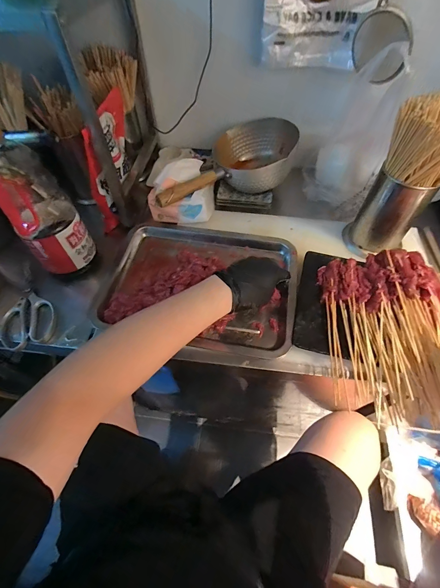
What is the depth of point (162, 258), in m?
0.489
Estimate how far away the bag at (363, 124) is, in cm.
56.1
